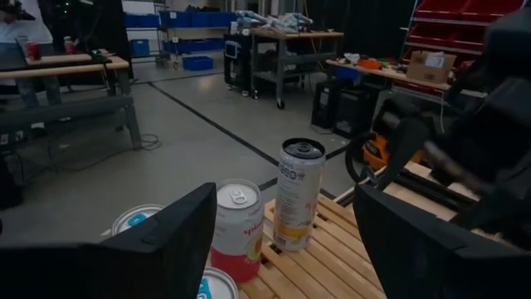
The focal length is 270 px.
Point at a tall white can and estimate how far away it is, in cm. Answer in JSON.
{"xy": [303, 158], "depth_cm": 31.3}
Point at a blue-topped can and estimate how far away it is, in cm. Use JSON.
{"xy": [144, 208], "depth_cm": 25.3}
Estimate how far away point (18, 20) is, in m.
2.390
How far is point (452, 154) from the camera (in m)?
0.252
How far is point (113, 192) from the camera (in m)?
2.064
